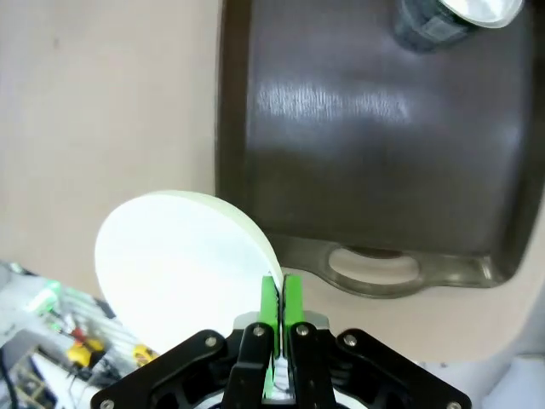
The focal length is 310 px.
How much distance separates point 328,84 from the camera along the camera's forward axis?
22.7cm

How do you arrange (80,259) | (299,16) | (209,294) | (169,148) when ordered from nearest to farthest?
1. (209,294)
2. (299,16)
3. (169,148)
4. (80,259)

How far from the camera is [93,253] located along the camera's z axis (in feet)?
1.19

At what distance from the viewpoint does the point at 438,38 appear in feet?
0.47

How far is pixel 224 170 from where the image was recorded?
253 mm

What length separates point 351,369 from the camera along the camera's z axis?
93 millimetres

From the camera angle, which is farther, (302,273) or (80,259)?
(80,259)

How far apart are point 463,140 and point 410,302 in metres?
0.17

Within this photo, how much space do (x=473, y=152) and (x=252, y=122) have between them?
0.19m

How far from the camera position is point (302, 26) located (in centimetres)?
21.4

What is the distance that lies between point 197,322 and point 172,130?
0.18 meters

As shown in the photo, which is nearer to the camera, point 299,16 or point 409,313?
point 299,16

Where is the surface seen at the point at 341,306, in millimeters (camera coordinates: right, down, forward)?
(70, 99, 306)

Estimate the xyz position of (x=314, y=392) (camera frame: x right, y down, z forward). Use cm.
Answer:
(1.1, 5.0, 7.4)

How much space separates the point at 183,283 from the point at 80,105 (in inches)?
9.93

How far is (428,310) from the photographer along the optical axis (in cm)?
28.6

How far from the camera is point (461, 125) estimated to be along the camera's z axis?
21.4 centimetres

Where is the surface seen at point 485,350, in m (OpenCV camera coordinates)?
(0.262, 0.173, 0.289)

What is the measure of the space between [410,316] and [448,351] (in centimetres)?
8.4

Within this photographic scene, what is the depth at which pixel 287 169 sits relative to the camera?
0.852ft

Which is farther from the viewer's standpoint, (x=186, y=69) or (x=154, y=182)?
(x=154, y=182)

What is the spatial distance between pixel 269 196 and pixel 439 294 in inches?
7.86

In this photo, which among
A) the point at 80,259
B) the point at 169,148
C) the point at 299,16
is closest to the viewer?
the point at 299,16
